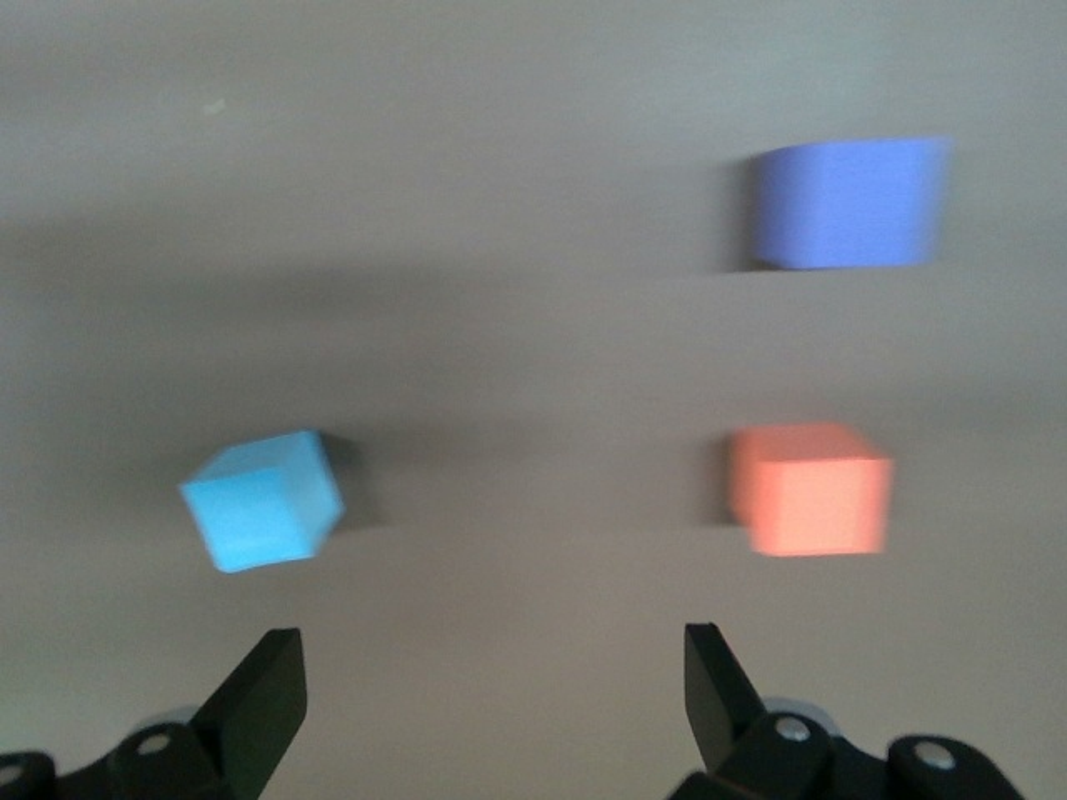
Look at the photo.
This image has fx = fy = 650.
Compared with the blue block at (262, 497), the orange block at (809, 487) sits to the right in the photo.
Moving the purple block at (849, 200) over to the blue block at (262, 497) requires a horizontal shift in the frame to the left.
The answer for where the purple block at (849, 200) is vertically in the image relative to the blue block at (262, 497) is up.
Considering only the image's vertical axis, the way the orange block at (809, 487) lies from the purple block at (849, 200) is down.
